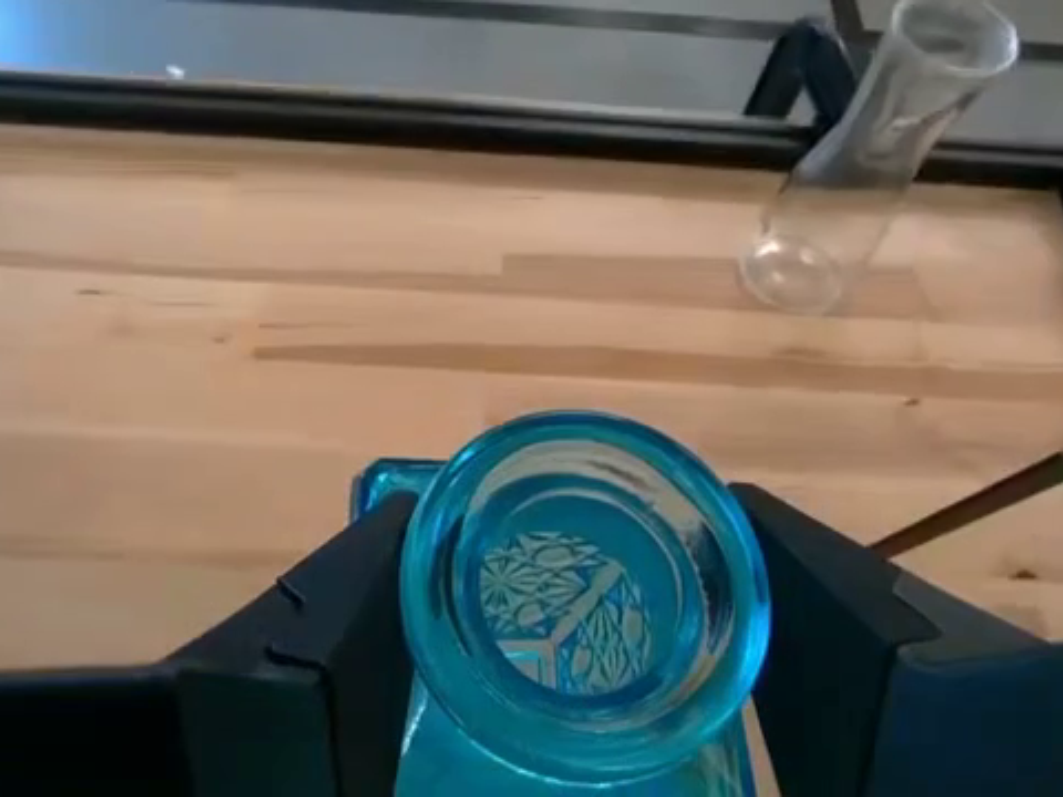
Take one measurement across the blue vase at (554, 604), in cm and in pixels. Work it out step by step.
Physical span ≈ 4.1 cm
Edge pixels: (401, 604), (767, 604)
Span in pixels = 767 − 401 = 366 px
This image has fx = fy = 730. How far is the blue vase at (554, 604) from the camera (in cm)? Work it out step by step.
Depth = focal length × physical span / span in pixels = 730 × 4.1 / 366 = 8.2 cm
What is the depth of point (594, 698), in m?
0.083
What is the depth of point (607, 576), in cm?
9.2
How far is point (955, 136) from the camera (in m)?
0.415
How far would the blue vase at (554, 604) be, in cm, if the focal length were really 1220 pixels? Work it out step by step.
Depth = focal length × physical span / span in pixels = 1220 × 4.1 / 366 = 13.7 cm
